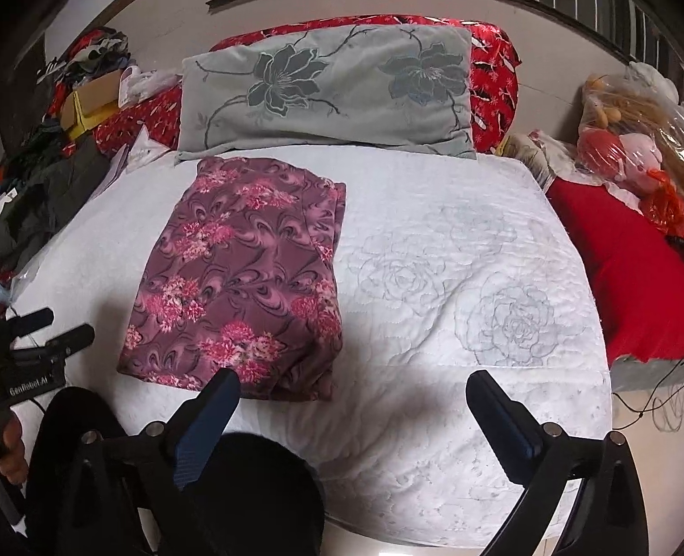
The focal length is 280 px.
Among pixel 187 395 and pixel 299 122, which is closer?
pixel 187 395

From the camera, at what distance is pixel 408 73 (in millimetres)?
368

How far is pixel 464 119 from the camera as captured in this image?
402 millimetres

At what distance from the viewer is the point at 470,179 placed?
0.369m

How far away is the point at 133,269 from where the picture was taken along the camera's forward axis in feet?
0.915

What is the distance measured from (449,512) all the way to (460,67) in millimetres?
612

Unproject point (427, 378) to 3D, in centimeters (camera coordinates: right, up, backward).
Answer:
(6.3, -7.5, -18.8)

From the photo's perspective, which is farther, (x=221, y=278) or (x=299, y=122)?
(x=299, y=122)

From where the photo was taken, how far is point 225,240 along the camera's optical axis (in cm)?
24.0

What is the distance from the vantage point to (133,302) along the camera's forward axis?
0.793ft

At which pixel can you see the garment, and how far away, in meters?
(243, 271), 0.219 meters

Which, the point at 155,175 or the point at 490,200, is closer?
the point at 490,200

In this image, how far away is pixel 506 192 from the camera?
0.345 metres

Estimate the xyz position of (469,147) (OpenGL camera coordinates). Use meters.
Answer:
(0.232, 0.243, -0.423)

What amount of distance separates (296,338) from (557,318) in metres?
0.244

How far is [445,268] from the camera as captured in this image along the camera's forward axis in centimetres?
25.2

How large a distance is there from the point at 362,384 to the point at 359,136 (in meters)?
0.418

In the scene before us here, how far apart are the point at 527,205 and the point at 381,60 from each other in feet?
1.124
